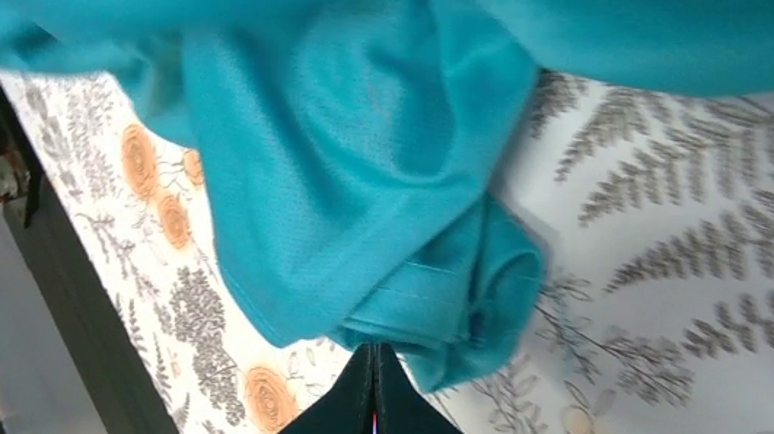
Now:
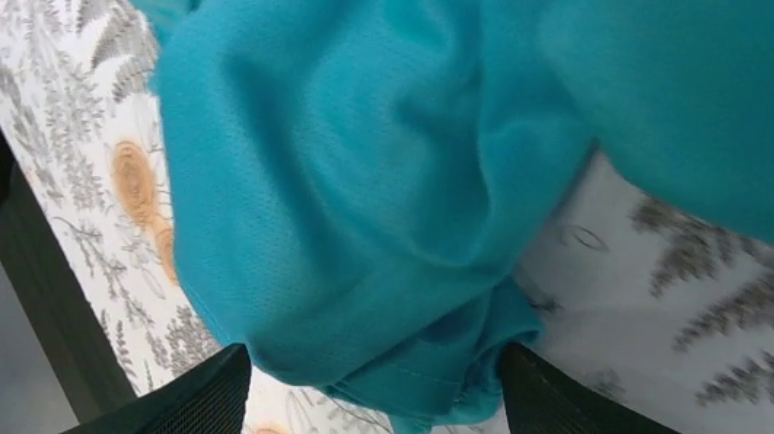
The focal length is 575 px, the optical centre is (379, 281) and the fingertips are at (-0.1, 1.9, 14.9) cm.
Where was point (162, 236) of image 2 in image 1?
[163, 204]
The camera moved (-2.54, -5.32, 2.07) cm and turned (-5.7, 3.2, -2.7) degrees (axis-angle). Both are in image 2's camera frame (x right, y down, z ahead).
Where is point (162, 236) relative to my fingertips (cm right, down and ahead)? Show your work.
In image 1: (163, 204)
Lens distortion: small
Corrected for the turn = (163, 204) rotated by (5.7, -3.2, 2.7) degrees = (126, 131)
Shift in y = 131 - 236 = -105 px
Pixels from centre = 131 - 281 = -150 px
Depth = (focal length * move down - pixels from centre * move ahead) / shift = (575 * (-5.32) - (-150) * 2.07) / (-105) = (-3059 - (-310.5)) / (-105) = -2748.5 / (-105) = 26.2 cm
Right of the camera = (x - centre x) * depth / focal length = (162 - 379) * 26.2 / 575 = -9.9 cm
Down from the camera = (y - centre y) * depth / focal length = (236 - 281) * 26.2 / 575 = -2.1 cm
From the fingertips = (right, down, depth) - fingertips = (-9.9, -2.1, 26.2) - (-0.1, 1.9, 14.9) = (-9.8, -4.0, 11.3) cm
Would closing now pinch that exact spot? no
